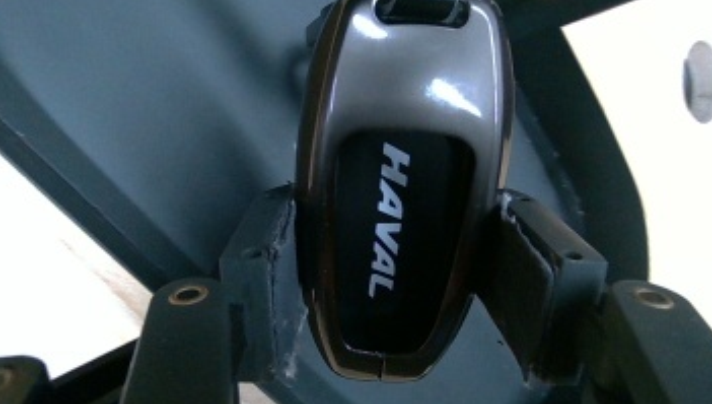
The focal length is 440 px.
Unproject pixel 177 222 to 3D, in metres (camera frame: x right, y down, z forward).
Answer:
(-0.053, 0.006, 0.131)

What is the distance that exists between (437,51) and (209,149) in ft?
0.287

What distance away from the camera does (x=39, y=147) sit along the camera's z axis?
0.113m

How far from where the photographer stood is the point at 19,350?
115mm

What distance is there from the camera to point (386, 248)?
84 mm

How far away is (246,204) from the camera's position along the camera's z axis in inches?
5.52

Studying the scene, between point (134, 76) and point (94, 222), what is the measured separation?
0.140ft

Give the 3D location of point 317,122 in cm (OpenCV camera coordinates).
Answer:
(-0.6, -1.3, 7.3)

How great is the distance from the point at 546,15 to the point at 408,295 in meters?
0.098

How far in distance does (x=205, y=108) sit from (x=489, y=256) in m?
0.094

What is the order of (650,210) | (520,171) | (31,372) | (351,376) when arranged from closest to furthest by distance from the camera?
1. (31,372)
2. (351,376)
3. (520,171)
4. (650,210)

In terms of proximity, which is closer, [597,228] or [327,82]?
[327,82]

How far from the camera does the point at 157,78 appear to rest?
12.7 cm

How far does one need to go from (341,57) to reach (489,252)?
48 mm

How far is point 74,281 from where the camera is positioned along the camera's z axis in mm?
120

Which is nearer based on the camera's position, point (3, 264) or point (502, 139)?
point (502, 139)

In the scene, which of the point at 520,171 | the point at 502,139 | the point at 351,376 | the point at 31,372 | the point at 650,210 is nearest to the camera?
the point at 31,372

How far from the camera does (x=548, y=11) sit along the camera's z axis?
13.1cm

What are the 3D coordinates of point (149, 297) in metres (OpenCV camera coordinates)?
(-0.061, 0.028, 0.129)

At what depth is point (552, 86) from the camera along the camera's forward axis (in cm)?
18.1

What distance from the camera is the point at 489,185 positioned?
7.7 centimetres

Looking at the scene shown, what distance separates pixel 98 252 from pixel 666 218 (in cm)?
29.1

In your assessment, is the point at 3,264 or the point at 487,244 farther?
the point at 3,264
